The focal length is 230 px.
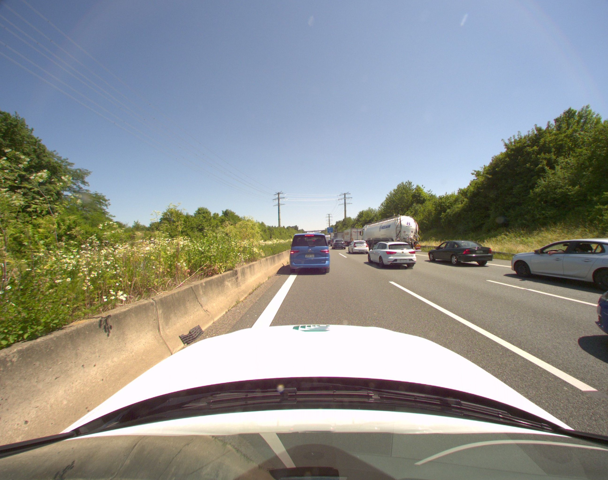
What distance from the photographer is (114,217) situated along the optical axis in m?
44.1

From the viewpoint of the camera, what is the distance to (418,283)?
7.73 metres

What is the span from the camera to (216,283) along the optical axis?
4.86 meters

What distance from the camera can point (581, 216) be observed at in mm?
17577

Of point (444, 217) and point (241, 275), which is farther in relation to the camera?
point (444, 217)

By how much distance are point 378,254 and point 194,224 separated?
43.4 metres

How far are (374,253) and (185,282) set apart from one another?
11.5m

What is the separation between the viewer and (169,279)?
3.30 m

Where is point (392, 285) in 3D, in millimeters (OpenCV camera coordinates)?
(2800, 1522, 7531)

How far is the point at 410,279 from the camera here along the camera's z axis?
859cm

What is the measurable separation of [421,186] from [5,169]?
60.7 m

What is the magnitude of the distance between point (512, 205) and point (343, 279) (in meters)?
25.9

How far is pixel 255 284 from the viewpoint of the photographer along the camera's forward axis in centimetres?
726

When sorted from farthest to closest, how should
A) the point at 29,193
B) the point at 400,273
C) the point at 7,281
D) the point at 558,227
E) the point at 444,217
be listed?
the point at 444,217 → the point at 558,227 → the point at 400,273 → the point at 7,281 → the point at 29,193

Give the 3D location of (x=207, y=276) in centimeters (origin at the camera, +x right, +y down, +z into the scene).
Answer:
(-213, 79, 483)

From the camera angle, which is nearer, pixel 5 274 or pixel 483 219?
pixel 5 274

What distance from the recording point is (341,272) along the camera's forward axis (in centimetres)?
1063

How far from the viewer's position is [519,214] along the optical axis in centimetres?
2203

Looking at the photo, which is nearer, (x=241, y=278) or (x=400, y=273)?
(x=241, y=278)

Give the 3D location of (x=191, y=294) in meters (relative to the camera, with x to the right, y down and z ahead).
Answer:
(-1.99, 0.94, 3.87)

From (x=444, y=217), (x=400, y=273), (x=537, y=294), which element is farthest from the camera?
(x=444, y=217)

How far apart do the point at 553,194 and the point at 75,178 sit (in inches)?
1194

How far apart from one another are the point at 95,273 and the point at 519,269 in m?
12.4
